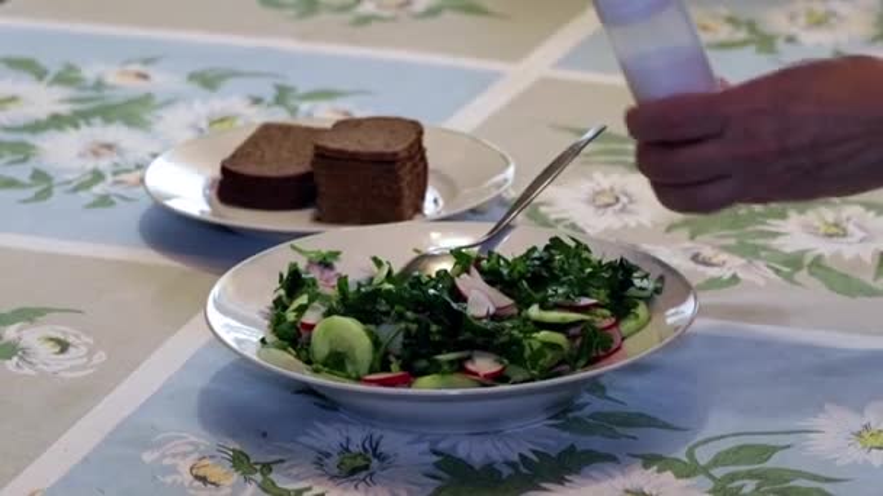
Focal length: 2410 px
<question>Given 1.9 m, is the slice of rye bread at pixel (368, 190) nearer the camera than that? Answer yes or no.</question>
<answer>yes</answer>
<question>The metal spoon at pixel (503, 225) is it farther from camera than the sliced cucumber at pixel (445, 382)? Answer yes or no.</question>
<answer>yes</answer>
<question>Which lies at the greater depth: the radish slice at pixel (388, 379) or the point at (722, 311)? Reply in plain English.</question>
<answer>The point at (722, 311), by depth.</answer>
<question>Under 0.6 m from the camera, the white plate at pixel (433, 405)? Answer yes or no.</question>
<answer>no</answer>
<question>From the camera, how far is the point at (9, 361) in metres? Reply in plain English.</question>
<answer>Close to 1.15 m.</answer>
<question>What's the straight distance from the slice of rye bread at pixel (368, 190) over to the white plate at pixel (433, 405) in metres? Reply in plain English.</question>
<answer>Roughly 0.28 m.</answer>
